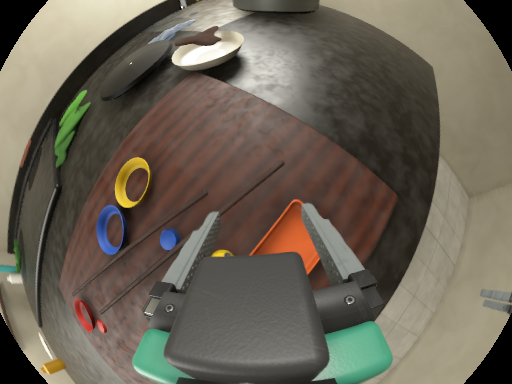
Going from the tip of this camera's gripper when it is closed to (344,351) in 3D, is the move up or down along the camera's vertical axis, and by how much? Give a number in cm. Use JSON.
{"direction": "down", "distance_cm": 2.1}

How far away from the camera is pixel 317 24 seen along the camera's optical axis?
488mm

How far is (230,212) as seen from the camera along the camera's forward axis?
282 millimetres

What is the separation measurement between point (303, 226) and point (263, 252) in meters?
0.08

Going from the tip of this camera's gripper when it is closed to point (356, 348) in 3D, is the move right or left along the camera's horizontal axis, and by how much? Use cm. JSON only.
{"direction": "right", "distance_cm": 2.3}

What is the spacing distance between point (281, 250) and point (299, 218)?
0.06m

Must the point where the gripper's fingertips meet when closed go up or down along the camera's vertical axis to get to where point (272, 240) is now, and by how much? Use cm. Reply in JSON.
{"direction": "down", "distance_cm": 5.4}

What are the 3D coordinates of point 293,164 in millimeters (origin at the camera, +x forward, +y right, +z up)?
(294, 66, 49)

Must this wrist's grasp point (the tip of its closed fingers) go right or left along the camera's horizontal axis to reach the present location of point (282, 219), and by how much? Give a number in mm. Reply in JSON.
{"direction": "right", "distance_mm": 38}

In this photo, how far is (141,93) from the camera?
427 mm

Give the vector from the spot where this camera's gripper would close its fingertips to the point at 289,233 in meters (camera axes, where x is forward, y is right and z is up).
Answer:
(0.097, 0.049, -0.043)

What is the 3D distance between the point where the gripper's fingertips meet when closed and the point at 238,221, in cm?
11.8

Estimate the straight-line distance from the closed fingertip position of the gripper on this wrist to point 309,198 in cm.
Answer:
14.0

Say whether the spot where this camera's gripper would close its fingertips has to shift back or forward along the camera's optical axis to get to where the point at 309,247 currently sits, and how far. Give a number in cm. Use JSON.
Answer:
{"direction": "forward", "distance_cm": 8.9}

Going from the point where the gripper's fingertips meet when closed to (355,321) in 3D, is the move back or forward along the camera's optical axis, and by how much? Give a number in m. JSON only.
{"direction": "back", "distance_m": 0.130}

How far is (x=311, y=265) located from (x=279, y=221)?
0.09m

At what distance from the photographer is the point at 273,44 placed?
1.432 ft

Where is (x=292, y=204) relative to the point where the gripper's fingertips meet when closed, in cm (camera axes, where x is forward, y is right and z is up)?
(10.4, 5.4, 0.3)

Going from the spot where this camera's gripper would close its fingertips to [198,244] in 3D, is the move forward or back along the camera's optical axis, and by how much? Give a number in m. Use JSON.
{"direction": "back", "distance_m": 0.055}

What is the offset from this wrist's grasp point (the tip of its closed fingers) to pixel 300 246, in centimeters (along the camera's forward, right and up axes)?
(9.0, 6.7, -6.4)
